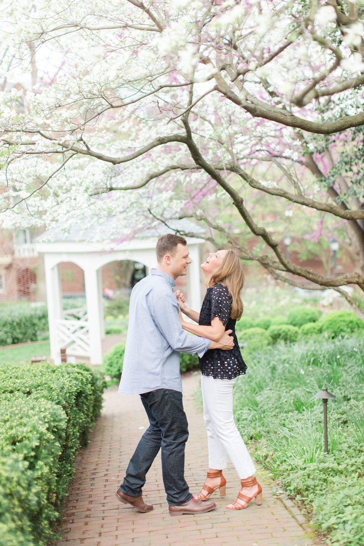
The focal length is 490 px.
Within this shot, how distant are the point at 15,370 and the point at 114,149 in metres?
3.12

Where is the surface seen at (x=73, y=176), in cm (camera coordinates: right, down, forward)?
(-121, -108, 554)

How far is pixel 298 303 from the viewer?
16.2m

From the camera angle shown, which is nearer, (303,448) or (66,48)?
(303,448)

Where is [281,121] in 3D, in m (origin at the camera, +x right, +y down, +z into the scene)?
(0.77, -1.17, 3.83)

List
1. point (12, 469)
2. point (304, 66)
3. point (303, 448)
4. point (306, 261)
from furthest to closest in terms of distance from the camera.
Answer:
point (306, 261), point (304, 66), point (303, 448), point (12, 469)

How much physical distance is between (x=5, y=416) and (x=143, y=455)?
3.50 ft

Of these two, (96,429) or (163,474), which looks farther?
(96,429)

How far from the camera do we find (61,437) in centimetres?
327

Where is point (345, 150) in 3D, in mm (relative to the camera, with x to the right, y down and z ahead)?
(2125, -1586, 6410)

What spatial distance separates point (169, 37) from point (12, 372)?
11.4 ft

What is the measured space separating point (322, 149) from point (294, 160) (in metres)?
0.43

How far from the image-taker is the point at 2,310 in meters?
16.3

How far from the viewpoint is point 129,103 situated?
11.7 feet

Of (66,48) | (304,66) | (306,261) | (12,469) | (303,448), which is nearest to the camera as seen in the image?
(12,469)

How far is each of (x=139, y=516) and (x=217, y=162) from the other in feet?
12.6

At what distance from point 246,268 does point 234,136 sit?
21.7 meters

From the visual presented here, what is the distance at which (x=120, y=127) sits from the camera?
565cm

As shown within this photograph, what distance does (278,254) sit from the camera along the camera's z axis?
5305mm

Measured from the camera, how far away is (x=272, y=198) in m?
11.8

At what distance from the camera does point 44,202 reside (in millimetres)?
5477

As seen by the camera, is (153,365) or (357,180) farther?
(357,180)

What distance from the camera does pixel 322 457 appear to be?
13.1ft
